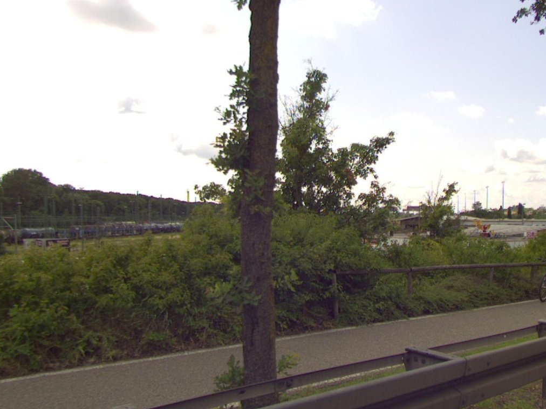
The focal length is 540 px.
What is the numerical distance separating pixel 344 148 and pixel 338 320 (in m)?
3.94

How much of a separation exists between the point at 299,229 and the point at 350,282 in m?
1.18

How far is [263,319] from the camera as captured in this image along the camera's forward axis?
7240mm

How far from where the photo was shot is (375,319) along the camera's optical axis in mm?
8510

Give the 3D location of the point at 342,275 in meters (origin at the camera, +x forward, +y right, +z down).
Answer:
(8.97, 1.19, 1.15)

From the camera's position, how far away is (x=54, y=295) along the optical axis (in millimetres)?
5900

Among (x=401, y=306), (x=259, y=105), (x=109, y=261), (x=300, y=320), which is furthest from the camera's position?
(x=401, y=306)

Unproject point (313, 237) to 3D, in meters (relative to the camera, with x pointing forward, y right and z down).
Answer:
(8.55, 0.65, 0.51)

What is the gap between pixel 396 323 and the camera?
8.46 metres

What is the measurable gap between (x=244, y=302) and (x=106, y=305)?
218 centimetres

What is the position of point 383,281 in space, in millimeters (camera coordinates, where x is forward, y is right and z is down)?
(9160, 1930, 1285)

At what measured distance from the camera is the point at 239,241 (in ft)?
25.6

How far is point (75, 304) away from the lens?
6.02 meters

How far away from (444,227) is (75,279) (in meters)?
18.1

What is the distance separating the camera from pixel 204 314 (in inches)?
266

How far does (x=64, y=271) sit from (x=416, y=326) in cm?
521

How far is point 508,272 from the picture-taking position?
40.7 ft

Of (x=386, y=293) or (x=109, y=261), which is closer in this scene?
(x=109, y=261)

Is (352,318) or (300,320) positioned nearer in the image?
(300,320)

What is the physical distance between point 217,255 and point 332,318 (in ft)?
6.83

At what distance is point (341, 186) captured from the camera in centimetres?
1233

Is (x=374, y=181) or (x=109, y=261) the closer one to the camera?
(x=109, y=261)

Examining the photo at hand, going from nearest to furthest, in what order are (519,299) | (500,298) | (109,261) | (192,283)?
(109,261), (192,283), (500,298), (519,299)
